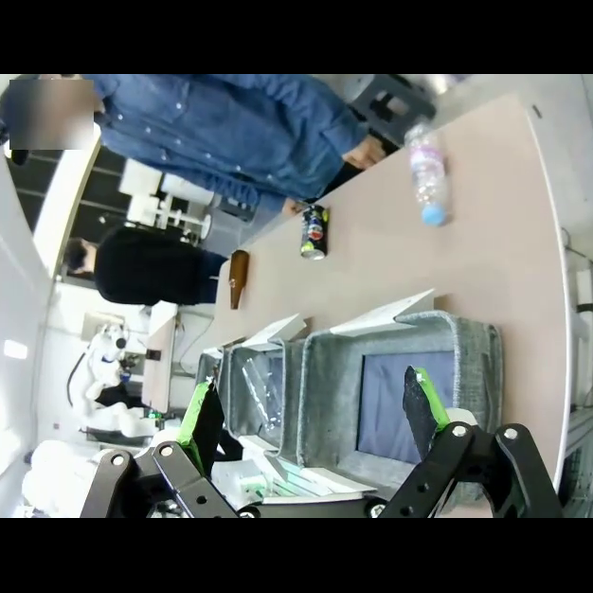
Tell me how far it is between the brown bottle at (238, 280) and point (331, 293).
47.7 cm
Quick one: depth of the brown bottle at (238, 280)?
108.6 cm
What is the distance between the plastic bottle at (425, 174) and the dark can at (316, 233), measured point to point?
29.7 cm
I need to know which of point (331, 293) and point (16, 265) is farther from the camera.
point (16, 265)
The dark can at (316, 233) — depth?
71.7 cm
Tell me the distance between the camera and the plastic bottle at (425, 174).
46.5 cm
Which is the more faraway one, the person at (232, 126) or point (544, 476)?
the person at (232, 126)
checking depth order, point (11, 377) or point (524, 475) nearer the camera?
point (524, 475)
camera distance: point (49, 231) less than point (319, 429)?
no
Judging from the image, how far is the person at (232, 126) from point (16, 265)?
372.1 cm
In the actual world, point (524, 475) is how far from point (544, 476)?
0.7 cm
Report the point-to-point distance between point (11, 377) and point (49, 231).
252.5 cm
